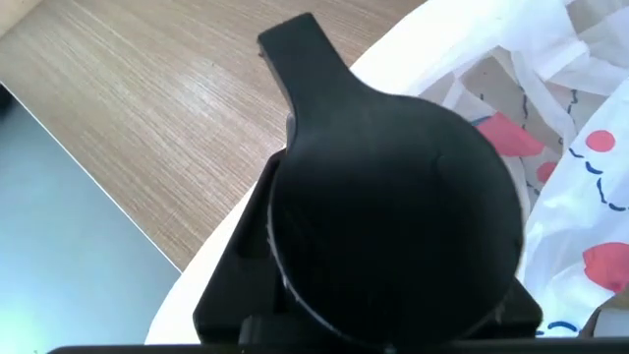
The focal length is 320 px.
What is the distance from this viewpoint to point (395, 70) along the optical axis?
8.66 inches

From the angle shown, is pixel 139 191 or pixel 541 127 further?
pixel 139 191

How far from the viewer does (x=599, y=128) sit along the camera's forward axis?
162mm

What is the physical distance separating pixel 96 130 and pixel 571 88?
1.358ft

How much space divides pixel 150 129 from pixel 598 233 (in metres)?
0.35

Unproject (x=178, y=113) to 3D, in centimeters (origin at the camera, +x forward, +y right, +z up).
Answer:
(31.8, -13.4, 6.1)

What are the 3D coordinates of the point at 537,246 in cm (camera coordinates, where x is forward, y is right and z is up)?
(15.8, 11.4, -3.6)

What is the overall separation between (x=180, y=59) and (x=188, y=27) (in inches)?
1.92

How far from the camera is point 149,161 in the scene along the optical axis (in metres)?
0.30

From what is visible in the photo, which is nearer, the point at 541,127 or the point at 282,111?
the point at 541,127

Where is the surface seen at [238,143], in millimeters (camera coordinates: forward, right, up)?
(291, -67, 29)

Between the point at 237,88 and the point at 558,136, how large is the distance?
267 millimetres

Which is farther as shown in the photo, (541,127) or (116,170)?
(116,170)

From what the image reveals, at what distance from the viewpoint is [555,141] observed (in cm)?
20.2

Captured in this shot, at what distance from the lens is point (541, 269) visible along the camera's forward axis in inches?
6.05

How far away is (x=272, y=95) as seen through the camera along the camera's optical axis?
30.5 cm

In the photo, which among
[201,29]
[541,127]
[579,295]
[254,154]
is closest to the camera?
[579,295]

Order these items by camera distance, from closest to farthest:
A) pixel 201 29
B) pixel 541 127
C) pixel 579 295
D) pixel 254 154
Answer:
pixel 579 295, pixel 541 127, pixel 254 154, pixel 201 29

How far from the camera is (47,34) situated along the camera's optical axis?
0.41m

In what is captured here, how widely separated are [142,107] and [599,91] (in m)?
0.38

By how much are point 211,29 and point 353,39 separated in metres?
0.16

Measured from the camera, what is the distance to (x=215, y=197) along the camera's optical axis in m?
0.27

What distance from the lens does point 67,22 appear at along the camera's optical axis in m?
0.42
